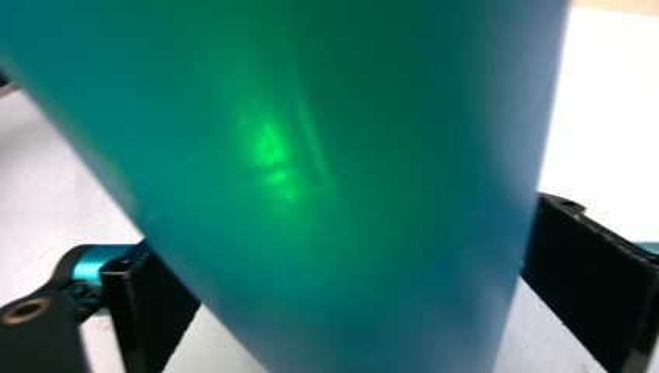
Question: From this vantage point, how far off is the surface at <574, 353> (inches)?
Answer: ~4.6 inches

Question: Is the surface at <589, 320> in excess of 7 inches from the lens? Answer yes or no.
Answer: no

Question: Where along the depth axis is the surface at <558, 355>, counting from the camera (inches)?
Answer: ~4.6 inches

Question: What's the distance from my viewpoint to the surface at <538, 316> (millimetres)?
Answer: ~121 millimetres

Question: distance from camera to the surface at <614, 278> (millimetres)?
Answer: ~69 millimetres

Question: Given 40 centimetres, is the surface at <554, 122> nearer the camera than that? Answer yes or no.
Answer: yes

